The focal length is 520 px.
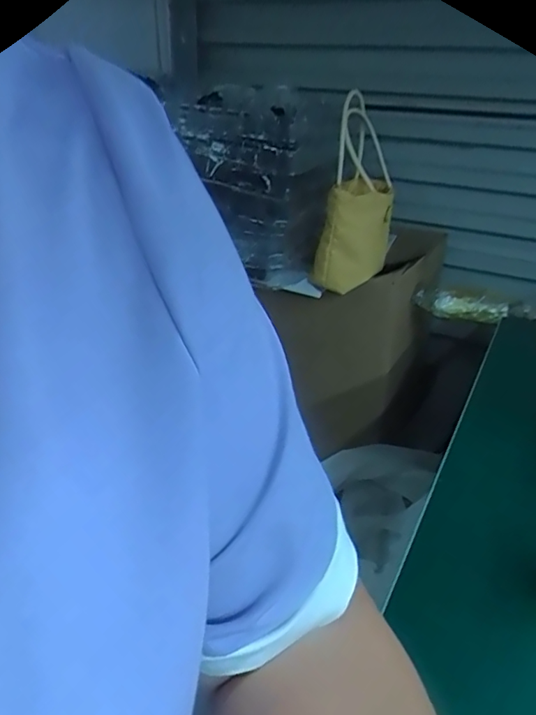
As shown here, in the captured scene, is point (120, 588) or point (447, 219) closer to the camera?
point (120, 588)

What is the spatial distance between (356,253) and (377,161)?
177 mm

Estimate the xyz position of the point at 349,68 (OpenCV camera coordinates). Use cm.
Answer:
(13.4, -47.7, 86.5)

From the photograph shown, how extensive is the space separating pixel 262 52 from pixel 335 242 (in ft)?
1.871

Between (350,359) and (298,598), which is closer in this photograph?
(298,598)

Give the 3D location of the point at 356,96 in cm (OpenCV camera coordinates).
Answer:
(12.3, -36.1, 72.7)

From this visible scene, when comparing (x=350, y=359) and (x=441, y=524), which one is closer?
(x=441, y=524)

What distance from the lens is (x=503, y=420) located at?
60.9 centimetres

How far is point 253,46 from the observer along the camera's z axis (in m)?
1.070

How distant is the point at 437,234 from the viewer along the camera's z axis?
1015mm

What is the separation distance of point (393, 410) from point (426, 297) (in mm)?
304

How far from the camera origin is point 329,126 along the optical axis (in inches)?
29.51

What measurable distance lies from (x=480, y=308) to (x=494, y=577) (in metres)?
0.444

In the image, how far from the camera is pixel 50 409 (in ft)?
0.472

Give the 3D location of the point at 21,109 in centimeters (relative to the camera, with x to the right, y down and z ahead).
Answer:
(-7.2, -7.2, 15.3)

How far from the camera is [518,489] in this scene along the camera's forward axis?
51.5 centimetres

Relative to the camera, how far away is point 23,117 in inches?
5.99

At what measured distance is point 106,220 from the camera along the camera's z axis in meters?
0.162

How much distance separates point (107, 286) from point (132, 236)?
18 mm

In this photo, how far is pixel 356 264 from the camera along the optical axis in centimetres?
68.0

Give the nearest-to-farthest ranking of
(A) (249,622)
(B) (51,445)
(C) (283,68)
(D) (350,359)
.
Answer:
1. (B) (51,445)
2. (A) (249,622)
3. (D) (350,359)
4. (C) (283,68)

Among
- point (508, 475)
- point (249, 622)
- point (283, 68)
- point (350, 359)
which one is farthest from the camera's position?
point (283, 68)

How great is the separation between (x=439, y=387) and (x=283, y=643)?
2.751 ft
